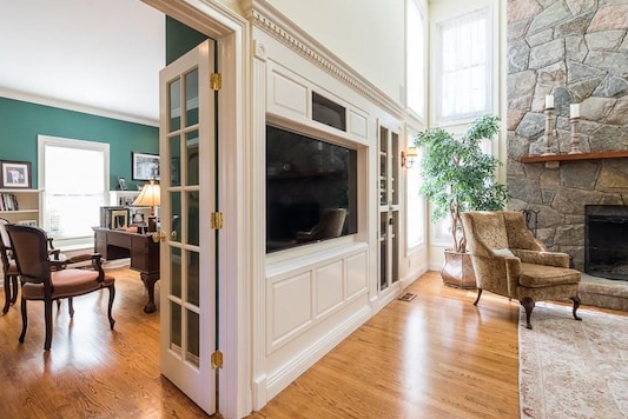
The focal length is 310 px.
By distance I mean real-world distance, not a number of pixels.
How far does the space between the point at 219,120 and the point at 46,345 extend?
2312mm

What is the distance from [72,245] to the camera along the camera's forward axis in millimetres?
4840

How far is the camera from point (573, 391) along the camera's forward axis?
213 cm

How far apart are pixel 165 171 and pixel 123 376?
1.43 meters

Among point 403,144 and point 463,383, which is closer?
point 463,383

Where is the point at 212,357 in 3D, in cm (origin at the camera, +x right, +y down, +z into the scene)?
(-57, 82, 173)

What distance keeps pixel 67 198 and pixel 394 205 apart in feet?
16.6

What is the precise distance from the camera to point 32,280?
2438 millimetres

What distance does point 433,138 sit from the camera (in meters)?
4.45

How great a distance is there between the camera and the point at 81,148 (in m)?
4.90

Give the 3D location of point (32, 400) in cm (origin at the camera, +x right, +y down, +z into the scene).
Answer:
(-168, 114, 178)

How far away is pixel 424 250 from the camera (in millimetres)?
5309

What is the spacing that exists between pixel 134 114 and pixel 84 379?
4880 mm

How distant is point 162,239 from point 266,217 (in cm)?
72

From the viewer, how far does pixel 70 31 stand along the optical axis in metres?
2.76

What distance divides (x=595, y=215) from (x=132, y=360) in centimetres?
526

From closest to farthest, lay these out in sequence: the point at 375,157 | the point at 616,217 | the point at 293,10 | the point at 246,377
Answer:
1. the point at 246,377
2. the point at 293,10
3. the point at 375,157
4. the point at 616,217

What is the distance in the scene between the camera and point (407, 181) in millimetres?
4337

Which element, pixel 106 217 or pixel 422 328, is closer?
pixel 422 328

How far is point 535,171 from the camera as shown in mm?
4480

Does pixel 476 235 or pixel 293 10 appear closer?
pixel 293 10

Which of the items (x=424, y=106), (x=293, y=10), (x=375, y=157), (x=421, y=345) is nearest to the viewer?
(x=293, y=10)

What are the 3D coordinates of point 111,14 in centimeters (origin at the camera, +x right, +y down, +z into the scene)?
(-179, -173, 256)
